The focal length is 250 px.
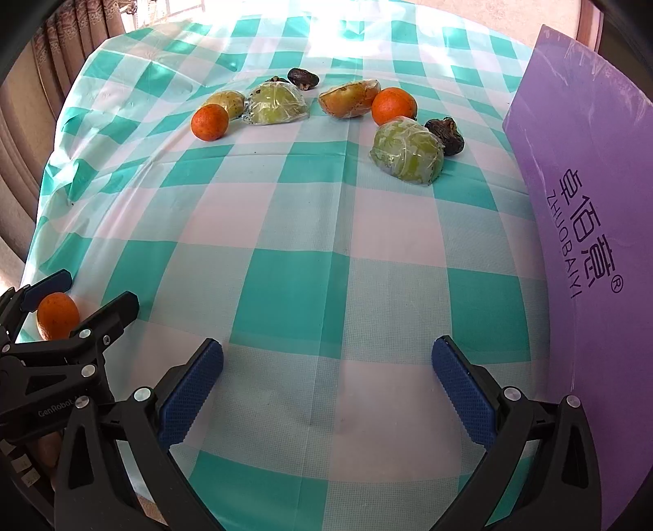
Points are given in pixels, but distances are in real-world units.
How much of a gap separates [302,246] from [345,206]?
0.04m

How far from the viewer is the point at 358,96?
177 millimetres

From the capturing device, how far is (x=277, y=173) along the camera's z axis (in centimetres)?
17.5

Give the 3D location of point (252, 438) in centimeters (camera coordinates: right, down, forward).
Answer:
(-3.4, 7.5, 9.1)

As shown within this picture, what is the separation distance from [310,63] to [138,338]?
48.2cm

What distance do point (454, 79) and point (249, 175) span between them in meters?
0.42

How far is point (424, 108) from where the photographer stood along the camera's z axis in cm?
24.8

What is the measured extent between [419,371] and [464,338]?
3.1 centimetres

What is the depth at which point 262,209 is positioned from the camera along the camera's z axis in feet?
0.52

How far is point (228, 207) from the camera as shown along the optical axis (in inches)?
6.29

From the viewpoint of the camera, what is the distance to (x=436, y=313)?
12.2cm

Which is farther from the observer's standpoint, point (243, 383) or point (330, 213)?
point (330, 213)

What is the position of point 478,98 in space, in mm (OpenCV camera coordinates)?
(255, -292, 294)

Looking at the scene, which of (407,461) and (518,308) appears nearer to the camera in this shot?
(407,461)

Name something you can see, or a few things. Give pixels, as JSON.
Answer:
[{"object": "purple box", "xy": [588, 229]}]

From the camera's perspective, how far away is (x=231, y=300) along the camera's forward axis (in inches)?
4.96

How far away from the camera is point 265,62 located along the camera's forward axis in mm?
344

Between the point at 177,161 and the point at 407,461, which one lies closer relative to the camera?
the point at 407,461
